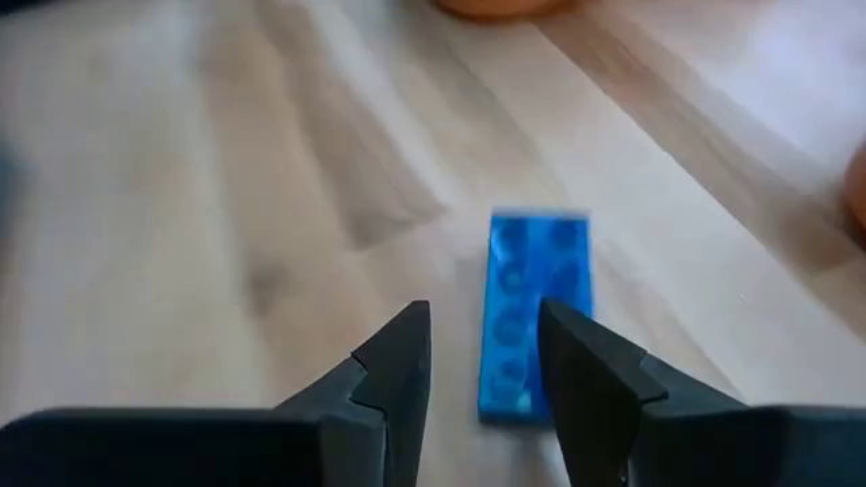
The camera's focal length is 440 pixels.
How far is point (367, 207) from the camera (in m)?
0.182
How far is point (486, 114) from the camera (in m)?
0.203
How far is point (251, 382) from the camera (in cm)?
14.8
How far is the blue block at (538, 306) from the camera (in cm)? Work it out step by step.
Actual span ≈ 6.4 cm
Opposite edges: (530, 424), (545, 214)
Span in pixels = √((545 − 530)² + (424 − 214)²) = 211 px
Depth = focal length × actual span ÷ span in pixels = 440 × 6.4 ÷ 211 = 13.3 cm
